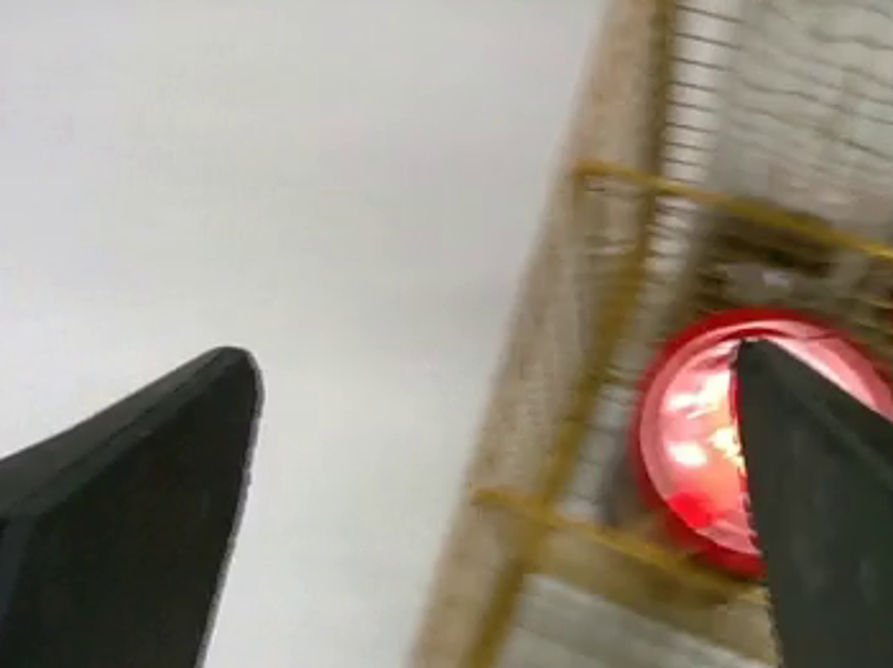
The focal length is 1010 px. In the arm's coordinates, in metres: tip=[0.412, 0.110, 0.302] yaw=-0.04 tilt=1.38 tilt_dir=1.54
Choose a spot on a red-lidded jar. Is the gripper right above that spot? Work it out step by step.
Red-lidded jar: pixel (690, 432)
Where the gripper would land: (585, 627)
Error right in the image ≈ 0.035 m
Error up in the image ≈ 0.020 m
Image right, in the arm's axes = (cos(yaw), sin(yaw)) = (cos(-0.04), sin(-0.04)) = (0.999, -0.040)
Image up, in the arm's axes = (-sin(yaw), cos(yaw)) = (0.040, 0.999)
Move = error right × image right + error up × image up = 0.035 × (0.999, -0.040) + 0.020 × (0.040, 0.999) = (0.036, 0.019) m
Goal = tip + move = (0.412, 0.110) + (0.036, 0.019) = (0.448, 0.129) m
Distance to move = √(0.036² + 0.019²) = 0.041 m
Lined up (within 0.02 m)? 0.041 ≥ 0.02, so no
